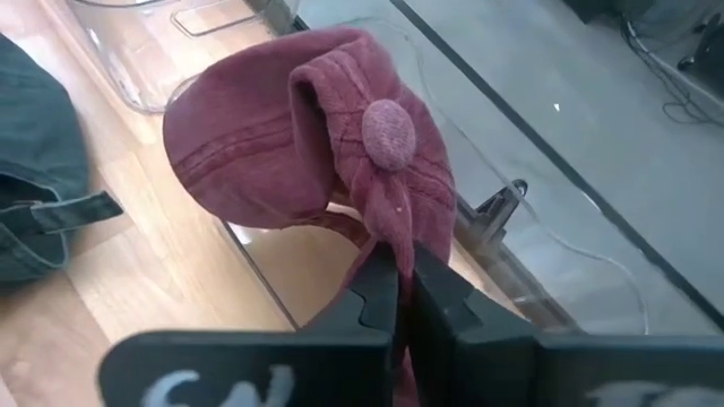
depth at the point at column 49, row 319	22.1 centimeters
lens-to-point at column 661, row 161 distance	193.1 centimeters
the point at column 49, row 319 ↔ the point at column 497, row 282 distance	31.8 centimeters
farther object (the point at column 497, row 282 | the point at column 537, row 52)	the point at column 537, row 52
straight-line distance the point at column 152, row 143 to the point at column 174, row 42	10.7 centimeters
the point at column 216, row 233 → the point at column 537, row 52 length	223.4 centimeters
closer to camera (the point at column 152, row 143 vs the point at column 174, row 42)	the point at column 152, row 143
